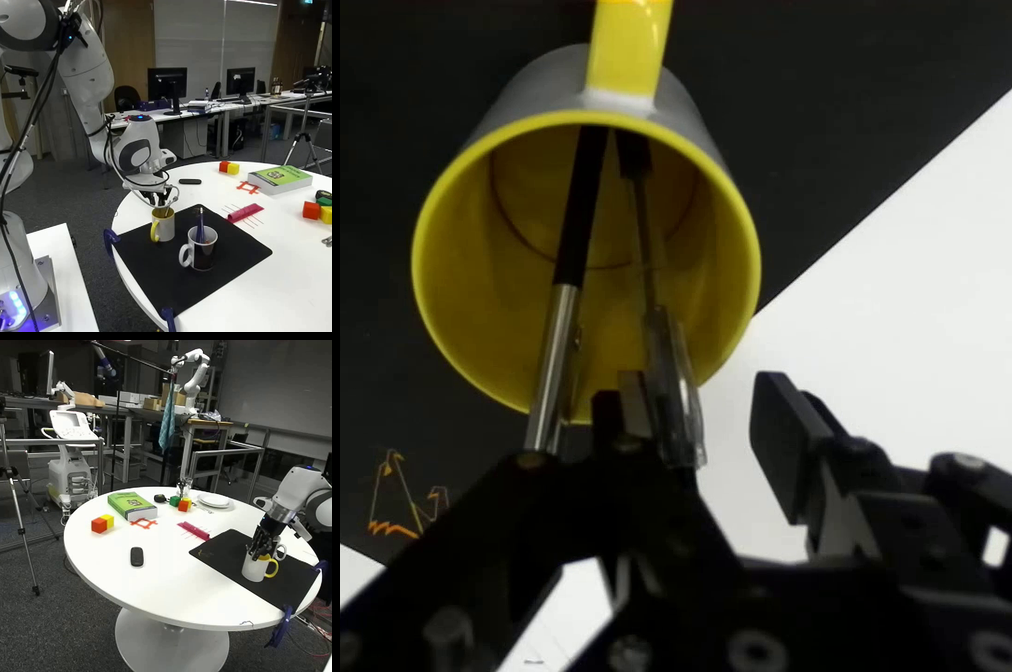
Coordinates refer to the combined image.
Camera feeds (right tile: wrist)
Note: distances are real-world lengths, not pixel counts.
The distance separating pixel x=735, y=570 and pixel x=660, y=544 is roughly 11 mm.
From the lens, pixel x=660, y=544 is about 93 mm away.
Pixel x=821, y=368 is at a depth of 307 mm.
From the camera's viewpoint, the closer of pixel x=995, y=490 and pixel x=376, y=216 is pixel x=995, y=490.
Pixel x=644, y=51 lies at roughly 142 mm from the camera.
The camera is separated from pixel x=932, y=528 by 103 mm.
